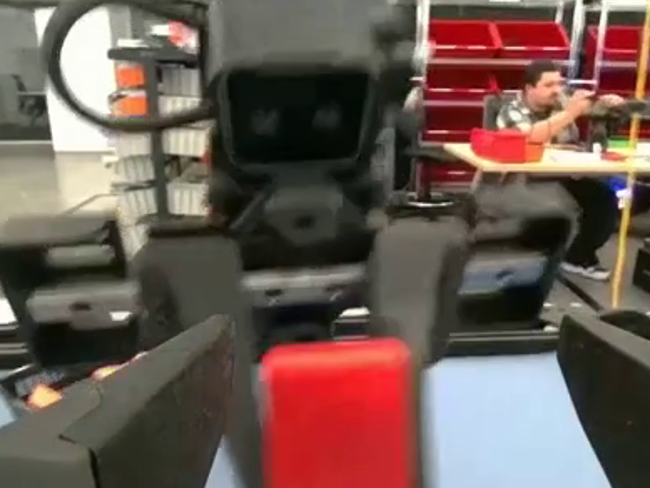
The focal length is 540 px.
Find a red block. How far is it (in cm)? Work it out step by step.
Position in the image: (340, 405)
Edges: (264, 442), (414, 439)
Apparent size = √((414 - 264)² + (442 - 439)²) = 150 px
Actual size ≈ 3.1 cm
Distance from the camera = focal length · actual size / apparent size = 540 · 3.1 / 150 = 11.2 cm
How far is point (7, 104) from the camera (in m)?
4.607
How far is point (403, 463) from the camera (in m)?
0.110
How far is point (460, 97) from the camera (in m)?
3.774
